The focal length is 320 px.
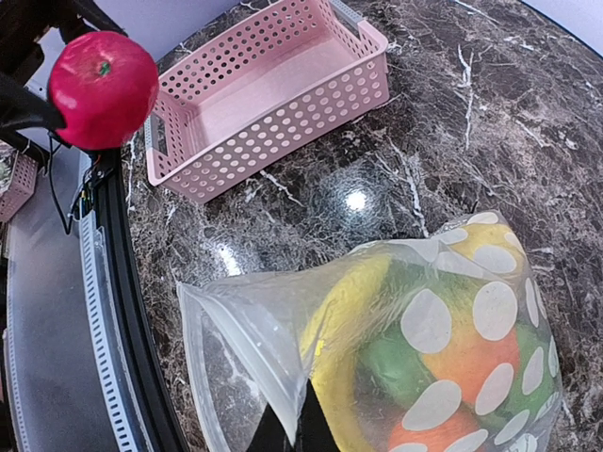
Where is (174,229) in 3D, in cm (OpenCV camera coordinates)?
(-15.5, 0.3, 40.6)

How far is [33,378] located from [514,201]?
0.806 m

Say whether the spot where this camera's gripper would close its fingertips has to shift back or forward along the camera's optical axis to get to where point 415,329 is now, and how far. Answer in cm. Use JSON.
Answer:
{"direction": "forward", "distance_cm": 6.2}

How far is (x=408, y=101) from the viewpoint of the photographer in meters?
0.341

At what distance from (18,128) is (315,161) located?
29.2 cm

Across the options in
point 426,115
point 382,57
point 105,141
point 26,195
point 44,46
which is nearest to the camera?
point 105,141

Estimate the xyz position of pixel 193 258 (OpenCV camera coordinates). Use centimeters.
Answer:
(-12.0, 3.8, 37.7)

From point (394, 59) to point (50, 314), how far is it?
703 mm

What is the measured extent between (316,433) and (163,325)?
347 millimetres

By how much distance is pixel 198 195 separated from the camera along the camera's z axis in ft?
1.182

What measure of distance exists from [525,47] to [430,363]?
16.35 inches

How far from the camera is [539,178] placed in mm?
254

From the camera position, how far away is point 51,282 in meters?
0.495

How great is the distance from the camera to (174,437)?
0.992 ft

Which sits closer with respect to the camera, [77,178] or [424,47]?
[424,47]

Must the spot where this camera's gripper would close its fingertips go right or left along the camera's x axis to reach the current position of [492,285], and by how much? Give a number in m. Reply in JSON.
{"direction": "right", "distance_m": 0.115}

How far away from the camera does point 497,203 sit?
26.5 cm

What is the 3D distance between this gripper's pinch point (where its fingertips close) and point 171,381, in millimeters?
303

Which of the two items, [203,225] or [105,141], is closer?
[105,141]

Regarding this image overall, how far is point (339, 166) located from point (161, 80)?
0.964ft

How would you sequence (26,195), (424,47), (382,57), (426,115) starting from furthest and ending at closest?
(26,195), (424,47), (426,115), (382,57)

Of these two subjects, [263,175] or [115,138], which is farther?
[263,175]

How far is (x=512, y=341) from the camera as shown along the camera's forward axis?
149 millimetres

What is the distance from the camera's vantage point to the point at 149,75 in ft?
0.522

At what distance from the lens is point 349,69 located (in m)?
0.284

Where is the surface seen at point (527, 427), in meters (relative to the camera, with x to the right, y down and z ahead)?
(0.163, 0.140, 0.152)

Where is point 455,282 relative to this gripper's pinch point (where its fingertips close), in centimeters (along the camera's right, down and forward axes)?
(9.3, -2.0, 7.3)
